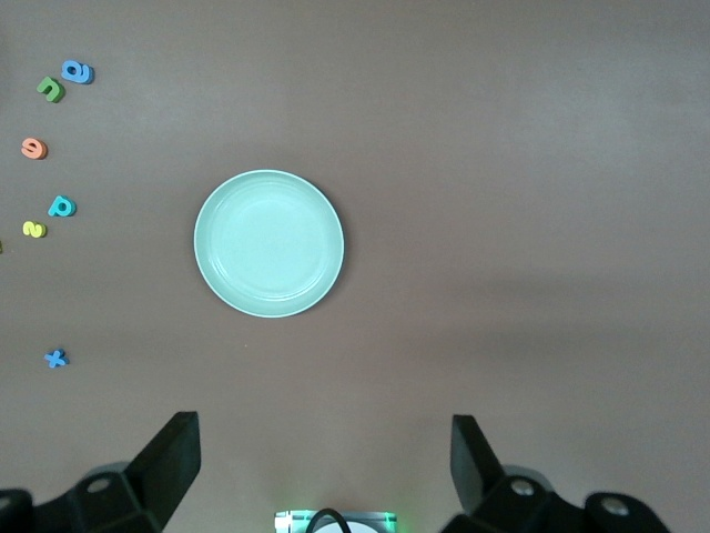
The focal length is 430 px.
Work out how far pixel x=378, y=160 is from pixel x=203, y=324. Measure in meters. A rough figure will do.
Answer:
Around 0.34 m.
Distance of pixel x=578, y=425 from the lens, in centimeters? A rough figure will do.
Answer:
Around 66 cm.
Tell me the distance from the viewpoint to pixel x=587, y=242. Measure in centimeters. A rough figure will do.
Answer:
Around 60 cm.
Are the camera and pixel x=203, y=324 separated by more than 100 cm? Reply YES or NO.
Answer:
NO.
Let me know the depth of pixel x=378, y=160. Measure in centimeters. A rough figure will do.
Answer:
Around 57 cm.
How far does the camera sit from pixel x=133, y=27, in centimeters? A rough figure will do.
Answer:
Around 53 cm.
